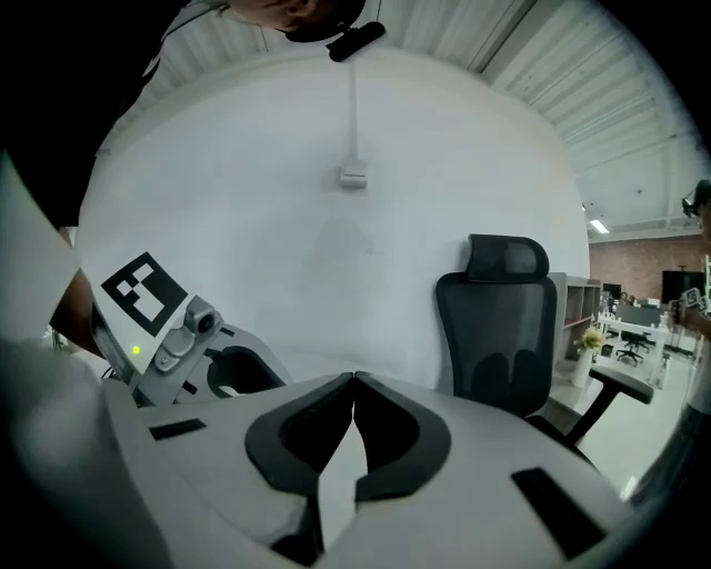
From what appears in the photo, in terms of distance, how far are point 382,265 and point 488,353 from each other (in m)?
0.467

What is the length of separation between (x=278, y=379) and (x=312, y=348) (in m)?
0.407

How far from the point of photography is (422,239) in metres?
0.539

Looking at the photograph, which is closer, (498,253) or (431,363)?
(498,253)

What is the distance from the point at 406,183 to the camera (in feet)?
1.709

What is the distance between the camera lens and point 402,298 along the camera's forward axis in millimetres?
548

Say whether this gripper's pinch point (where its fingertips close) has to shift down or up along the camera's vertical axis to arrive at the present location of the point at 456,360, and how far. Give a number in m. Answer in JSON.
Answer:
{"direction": "down", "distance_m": 0.180}

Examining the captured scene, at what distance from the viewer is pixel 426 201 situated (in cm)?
53.0

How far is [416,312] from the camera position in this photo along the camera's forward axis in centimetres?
55.4

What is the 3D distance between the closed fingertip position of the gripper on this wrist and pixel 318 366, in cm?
44.0

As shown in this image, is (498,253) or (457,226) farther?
(457,226)

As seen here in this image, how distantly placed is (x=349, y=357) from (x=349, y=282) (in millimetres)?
252

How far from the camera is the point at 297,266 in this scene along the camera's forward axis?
51.7 cm

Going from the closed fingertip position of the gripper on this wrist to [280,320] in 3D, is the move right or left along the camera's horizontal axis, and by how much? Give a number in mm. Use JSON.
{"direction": "left", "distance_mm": 242}

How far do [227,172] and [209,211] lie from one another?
0.166m

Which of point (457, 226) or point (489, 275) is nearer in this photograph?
point (489, 275)

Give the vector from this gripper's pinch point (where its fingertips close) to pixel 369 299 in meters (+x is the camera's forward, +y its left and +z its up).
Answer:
(0.433, -0.051, 0.018)

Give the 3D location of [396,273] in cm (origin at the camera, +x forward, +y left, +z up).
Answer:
(54.0, -13.3, 4.8)

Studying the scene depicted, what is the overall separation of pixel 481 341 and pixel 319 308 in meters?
0.546

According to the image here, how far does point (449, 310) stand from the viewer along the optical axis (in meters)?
0.493

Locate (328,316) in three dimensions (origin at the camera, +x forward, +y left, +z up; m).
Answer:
(0.534, 0.089, -0.089)

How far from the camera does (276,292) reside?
518 mm

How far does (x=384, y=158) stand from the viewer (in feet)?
1.670

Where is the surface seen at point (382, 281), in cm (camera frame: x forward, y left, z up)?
(53.9, -8.8, 2.2)

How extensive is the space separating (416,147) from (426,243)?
1.291 ft
